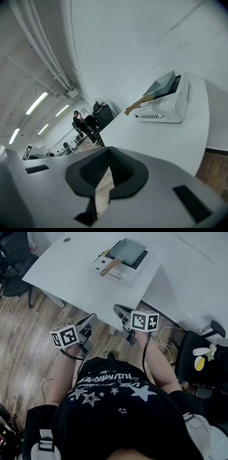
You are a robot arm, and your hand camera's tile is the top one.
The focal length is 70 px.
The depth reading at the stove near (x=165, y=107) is 21 cm.
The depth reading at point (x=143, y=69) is 49 cm.
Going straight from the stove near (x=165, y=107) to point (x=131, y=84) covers 58 cm.
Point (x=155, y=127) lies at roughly 28 cm from the camera.
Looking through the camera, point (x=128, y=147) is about 30 cm away.
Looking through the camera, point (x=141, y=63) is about 45 cm away.
